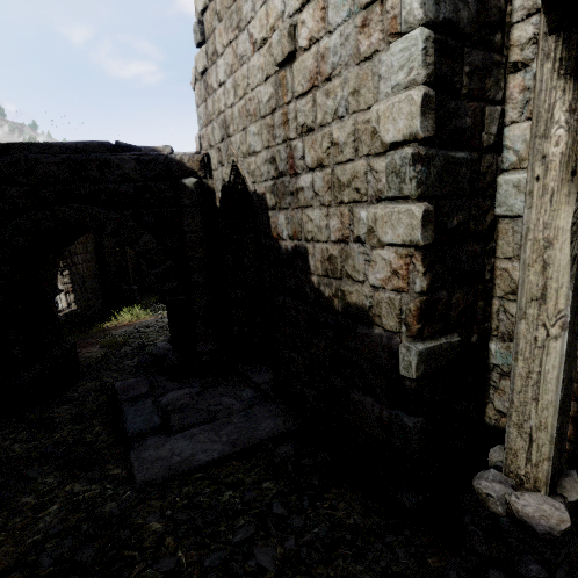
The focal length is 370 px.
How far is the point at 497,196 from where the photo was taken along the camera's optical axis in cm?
356

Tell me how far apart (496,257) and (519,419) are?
192 centimetres

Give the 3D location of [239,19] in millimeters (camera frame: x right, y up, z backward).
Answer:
(-683, 3822, -5532)

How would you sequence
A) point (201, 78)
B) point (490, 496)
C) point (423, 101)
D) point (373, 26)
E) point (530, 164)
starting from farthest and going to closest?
point (201, 78) → point (373, 26) → point (423, 101) → point (490, 496) → point (530, 164)

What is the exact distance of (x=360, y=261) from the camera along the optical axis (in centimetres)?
386

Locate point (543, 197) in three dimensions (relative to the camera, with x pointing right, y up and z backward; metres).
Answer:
(1.43, 0.51, -2.03)

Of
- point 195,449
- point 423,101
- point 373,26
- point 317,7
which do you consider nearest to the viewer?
point 423,101

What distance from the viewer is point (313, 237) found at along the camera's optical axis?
459cm

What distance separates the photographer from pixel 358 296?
397 centimetres

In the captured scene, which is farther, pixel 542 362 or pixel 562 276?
pixel 542 362

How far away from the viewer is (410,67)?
2957 mm

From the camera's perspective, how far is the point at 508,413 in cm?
234

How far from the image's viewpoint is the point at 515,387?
7.50ft

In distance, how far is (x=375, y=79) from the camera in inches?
132

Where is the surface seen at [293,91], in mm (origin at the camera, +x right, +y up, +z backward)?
(61, 2345, -4553)

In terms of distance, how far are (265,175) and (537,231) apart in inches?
161

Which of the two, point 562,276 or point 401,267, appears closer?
point 562,276

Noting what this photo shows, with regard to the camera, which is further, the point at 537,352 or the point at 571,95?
the point at 537,352

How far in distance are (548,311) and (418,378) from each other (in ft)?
4.74

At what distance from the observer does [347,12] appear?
11.6ft

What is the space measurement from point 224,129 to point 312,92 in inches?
113

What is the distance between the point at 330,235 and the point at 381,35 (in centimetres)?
188

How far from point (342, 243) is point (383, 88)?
1.49m
